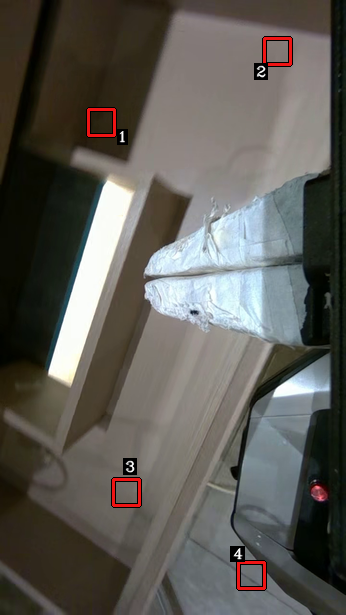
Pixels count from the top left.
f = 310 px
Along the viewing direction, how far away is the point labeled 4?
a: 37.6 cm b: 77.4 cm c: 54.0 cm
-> b
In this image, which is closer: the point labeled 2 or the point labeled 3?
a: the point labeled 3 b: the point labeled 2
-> b
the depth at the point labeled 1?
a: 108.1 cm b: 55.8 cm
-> b
